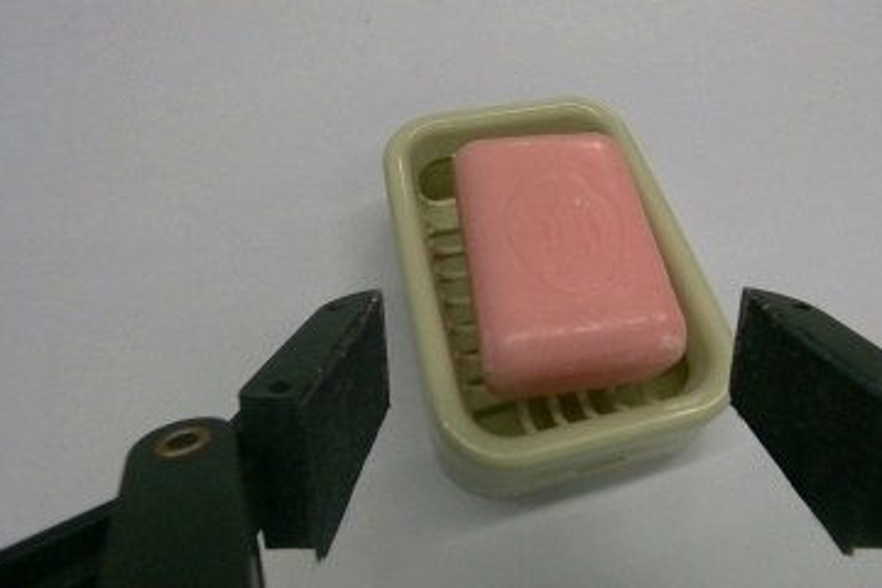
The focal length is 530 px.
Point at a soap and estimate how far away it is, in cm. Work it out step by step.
Position in the image: (562, 258)
Edges: (468, 275), (657, 245)
Span in the image = √((657 − 468)² + (275 − 245)²) = 191 px
Actual span ≈ 5.1 cm
Depth = focal length × actual span / span in the image = 530 × 5.1 / 191 = 14.2 cm
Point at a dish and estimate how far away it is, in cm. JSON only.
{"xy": [562, 461], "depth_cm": 13.0}
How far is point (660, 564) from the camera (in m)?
0.143
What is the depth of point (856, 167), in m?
0.221
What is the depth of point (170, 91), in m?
0.226
